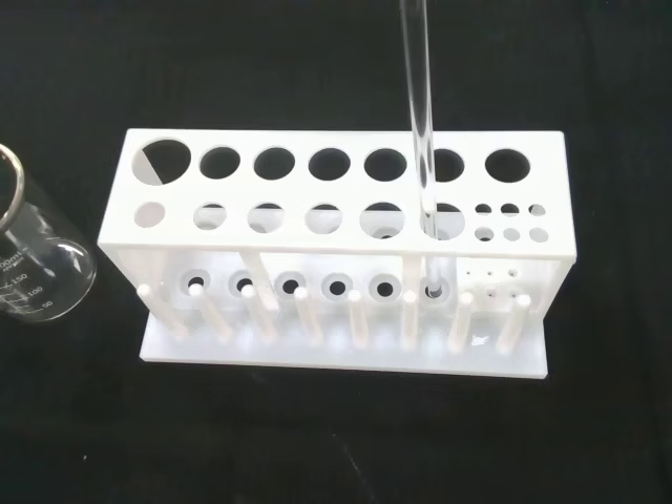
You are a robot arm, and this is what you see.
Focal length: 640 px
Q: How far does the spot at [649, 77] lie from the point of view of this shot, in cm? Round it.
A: 44 centimetres
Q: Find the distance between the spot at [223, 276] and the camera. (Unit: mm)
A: 392 millimetres
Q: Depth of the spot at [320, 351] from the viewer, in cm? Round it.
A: 36 centimetres
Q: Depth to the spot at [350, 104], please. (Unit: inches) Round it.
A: 18 inches
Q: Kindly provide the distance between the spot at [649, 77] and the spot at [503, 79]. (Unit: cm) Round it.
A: 10 centimetres
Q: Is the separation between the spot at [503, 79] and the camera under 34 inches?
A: yep
